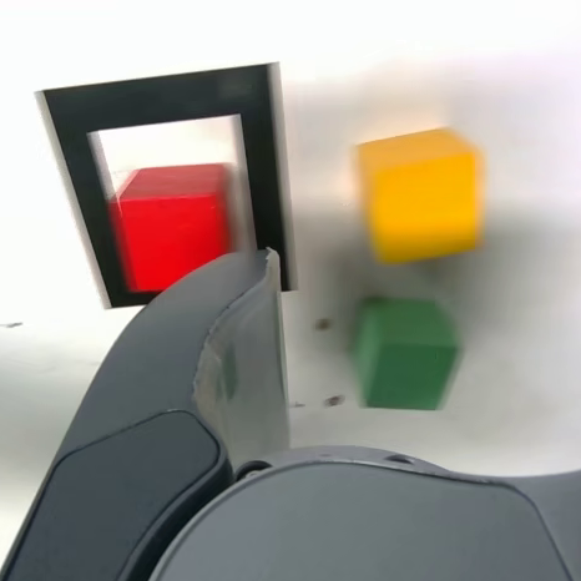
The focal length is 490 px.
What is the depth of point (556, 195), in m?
0.22
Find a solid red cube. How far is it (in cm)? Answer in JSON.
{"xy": [168, 208], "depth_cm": 18.3}
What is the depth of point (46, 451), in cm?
30.8
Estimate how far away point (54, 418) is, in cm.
29.3
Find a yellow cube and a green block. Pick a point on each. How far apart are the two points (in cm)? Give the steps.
Yellow cube: pixel (420, 177), depth ≈ 18.5 cm
Green block: pixel (407, 345), depth ≈ 21.6 cm
Difference across the image ≈ 6.7 cm
Depth difference = 21.6 - 18.5 = 3.1 cm
Distance = sqrt(difference across the image^2 + depth difference^2) = sqrt(6.7^2 + 3.1^2) = 7.4 cm
